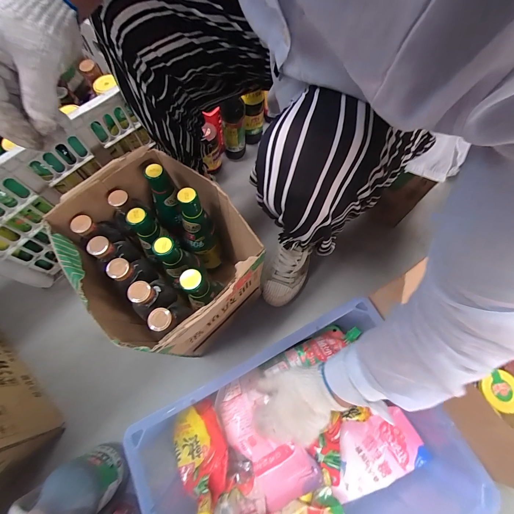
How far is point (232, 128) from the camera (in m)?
0.67
